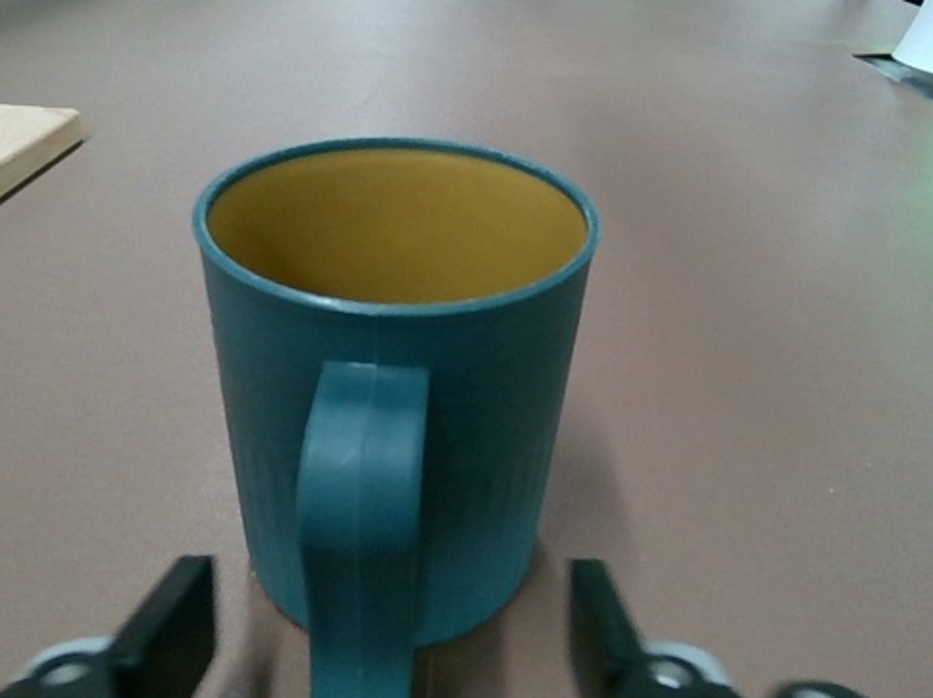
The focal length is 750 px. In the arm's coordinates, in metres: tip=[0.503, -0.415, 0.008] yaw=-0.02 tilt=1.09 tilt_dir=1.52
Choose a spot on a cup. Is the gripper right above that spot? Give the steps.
Cup: pixel (399, 389)
Spot straight below the gripper: (393, 582)
Offset right in the image ≈ 0.001 m
Offset up in the image ≈ -0.010 m (measured parallel to the ground, though from here the point appears above the landing spot)
Image right, in the arm's axes = (cos(yaw), sin(yaw)) = (cos(-0.02), sin(-0.02)) = (1.000, -0.020)
Image up, in the arm's axes = (-sin(yaw), cos(yaw)) = (0.020, 1.000)
Move = offset right · image right + offset up · image up = 0.001 · (1.000, -0.020) + (-0.010) · (0.020, 1.000) = (0.001, -0.010) m
New position = tip + move = (0.503, -0.415) + (0.001, -0.010) = (0.504, -0.425) m
Distance to move = √(0.001² + (-0.010)²) = 0.010 m
Lined up (within 0.02 m)? 0.010 < 0.02, so yes
